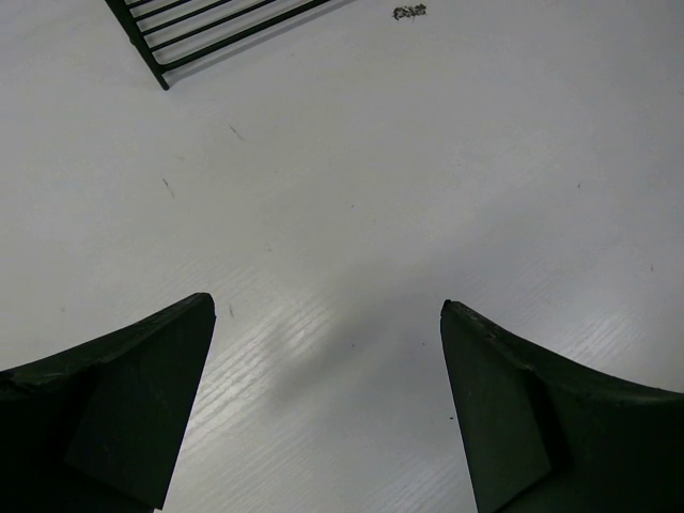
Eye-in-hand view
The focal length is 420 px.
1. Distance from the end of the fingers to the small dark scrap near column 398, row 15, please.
29.3cm
